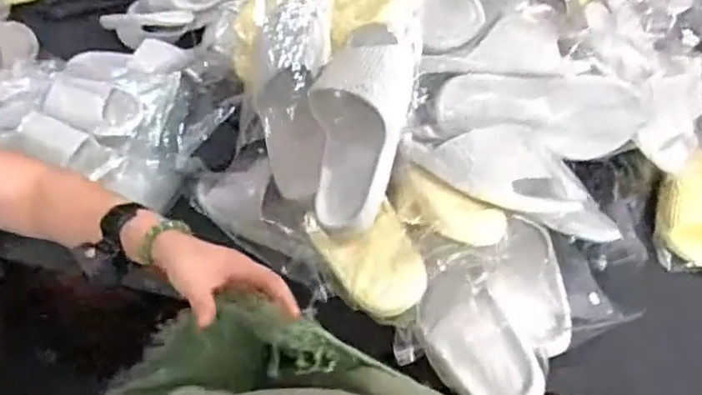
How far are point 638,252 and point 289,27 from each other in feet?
1.76

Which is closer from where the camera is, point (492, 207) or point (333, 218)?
point (492, 207)

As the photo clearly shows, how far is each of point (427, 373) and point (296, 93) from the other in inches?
14.92

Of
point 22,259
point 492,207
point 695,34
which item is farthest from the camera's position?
point 695,34

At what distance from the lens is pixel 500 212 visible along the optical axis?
0.72 m

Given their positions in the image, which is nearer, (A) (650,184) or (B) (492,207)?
(B) (492,207)

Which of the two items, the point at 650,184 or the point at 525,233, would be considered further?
the point at 650,184

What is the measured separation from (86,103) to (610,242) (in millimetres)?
802

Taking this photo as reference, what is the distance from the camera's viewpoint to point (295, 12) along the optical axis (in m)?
0.89

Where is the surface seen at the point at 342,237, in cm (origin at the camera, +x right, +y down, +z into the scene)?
(-1.0, 4.8, 79.2)

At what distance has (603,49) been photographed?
37.17 inches

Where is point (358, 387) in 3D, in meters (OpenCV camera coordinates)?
(0.008, 0.182, 0.632)

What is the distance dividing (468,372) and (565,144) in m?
0.31

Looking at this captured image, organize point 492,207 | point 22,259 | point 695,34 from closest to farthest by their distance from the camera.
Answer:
point 492,207 → point 22,259 → point 695,34

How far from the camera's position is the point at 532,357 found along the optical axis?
72.5 centimetres

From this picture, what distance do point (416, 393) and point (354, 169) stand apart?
0.29 m

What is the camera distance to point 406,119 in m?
0.80

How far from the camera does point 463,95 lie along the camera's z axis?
82.6 centimetres

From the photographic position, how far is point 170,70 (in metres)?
1.17

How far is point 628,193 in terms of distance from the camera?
3.139 feet

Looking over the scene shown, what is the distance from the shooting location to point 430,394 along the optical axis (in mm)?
621

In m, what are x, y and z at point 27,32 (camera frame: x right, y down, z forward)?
(-0.656, -0.333, 1.342)

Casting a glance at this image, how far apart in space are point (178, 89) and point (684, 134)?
80.0 cm
